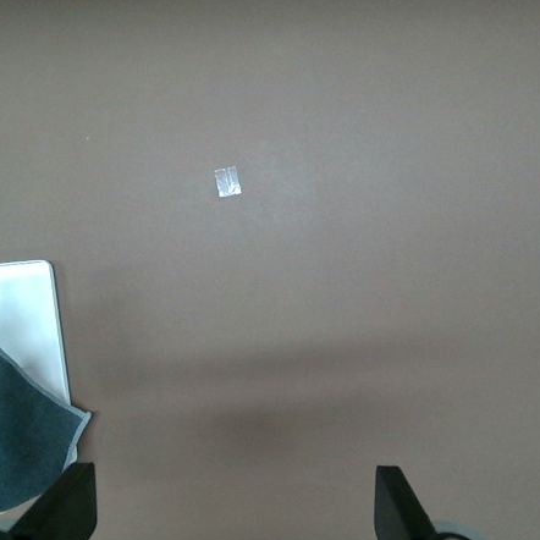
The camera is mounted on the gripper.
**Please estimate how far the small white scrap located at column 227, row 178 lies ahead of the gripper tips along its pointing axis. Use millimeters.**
373 millimeters

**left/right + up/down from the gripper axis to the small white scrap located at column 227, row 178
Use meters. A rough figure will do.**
0.03 meters left, 0.16 meters up

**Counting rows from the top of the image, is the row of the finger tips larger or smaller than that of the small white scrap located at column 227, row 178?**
larger

